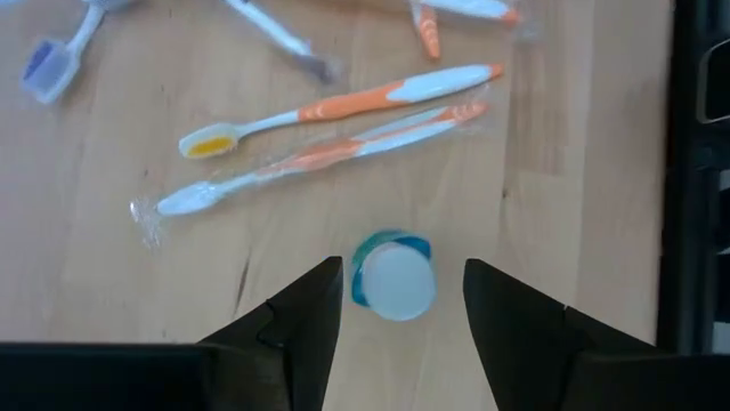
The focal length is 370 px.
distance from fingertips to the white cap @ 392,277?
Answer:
0.5 centimetres
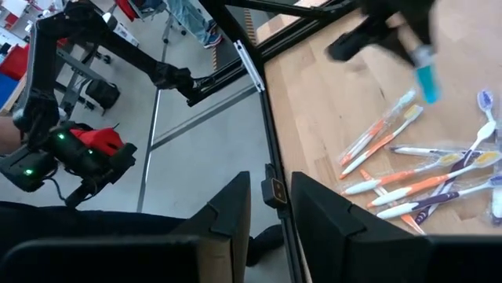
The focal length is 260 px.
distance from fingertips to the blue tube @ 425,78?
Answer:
35.4 centimetres
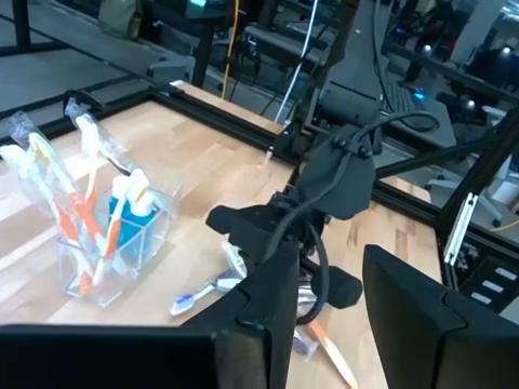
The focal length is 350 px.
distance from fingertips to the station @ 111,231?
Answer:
29.9 centimetres
